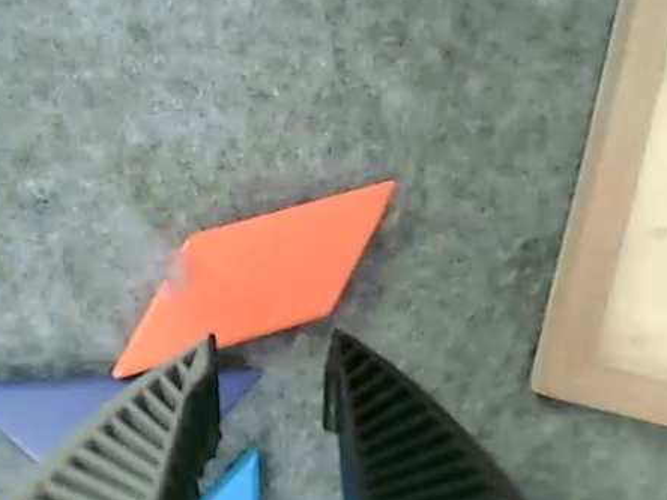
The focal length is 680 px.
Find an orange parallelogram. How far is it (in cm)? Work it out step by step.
Position in the image: (269, 272)
Edges: (237, 223), (270, 332)
Size in the image = √((270 - 237)² + (332 - 223)²) = 114 px
True size ≈ 2.5 cm
Depth = focal length · true size / size in the image = 680 · 2.5 / 114 = 14.9 cm
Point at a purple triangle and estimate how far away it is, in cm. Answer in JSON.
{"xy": [36, 413], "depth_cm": 14.8}
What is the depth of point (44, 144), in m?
0.152
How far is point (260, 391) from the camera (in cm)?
16.0
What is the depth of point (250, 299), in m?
0.150
